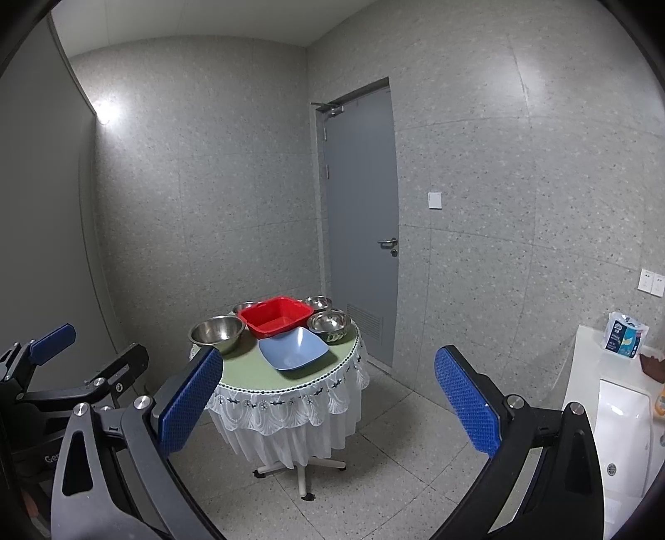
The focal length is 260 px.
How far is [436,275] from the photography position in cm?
136.7

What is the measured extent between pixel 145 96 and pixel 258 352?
202.3 cm

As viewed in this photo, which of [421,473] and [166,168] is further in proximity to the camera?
[166,168]

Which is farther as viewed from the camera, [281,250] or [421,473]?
[281,250]

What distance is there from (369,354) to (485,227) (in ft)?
5.11

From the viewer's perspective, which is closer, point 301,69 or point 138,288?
point 138,288

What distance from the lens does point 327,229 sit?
7.918ft

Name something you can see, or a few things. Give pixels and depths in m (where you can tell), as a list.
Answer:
- large steel bowl [217,333]
- tissue pack [626,337]
- red square basin [277,319]
- small round table [254,374]: 0.636 m
- sink [624,420]
- tiled floor [395,478]: 1.004 m

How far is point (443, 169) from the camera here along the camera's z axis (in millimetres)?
1144

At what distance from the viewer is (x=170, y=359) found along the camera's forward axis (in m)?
1.79

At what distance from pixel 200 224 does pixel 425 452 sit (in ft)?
7.10

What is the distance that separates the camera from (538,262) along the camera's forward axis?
2.702 ft

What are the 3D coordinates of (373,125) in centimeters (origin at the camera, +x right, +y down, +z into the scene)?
(31.9, -108.5, 158.8)

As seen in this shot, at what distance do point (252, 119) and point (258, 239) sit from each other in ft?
3.45

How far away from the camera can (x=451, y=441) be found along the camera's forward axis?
117.7 centimetres

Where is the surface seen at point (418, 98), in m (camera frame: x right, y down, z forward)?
(0.503, -0.994, 1.112)

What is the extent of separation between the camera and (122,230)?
4.544 ft

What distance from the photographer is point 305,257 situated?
2.40 m
